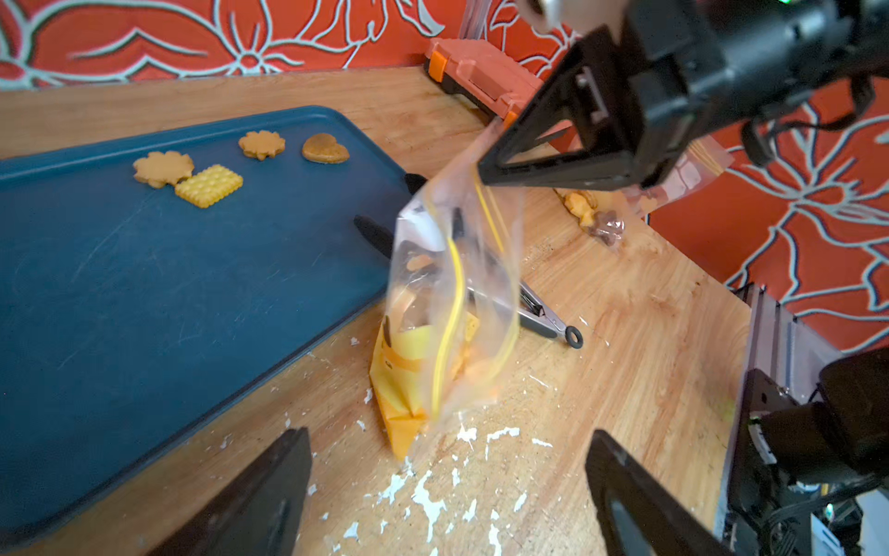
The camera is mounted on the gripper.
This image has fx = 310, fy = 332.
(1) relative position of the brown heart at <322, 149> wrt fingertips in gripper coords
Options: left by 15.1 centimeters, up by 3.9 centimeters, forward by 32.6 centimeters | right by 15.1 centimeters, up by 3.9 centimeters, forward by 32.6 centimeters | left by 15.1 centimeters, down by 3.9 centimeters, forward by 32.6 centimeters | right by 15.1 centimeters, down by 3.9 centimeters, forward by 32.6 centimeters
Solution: left by 15.1 centimeters, up by 3.9 centimeters, forward by 32.6 centimeters
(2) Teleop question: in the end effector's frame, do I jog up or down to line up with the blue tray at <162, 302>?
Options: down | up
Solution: down
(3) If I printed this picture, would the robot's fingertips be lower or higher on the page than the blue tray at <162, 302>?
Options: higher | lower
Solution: lower
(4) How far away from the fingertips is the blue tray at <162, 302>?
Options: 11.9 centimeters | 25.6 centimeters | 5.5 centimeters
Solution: 25.6 centimeters
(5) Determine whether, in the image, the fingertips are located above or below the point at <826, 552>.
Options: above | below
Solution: above
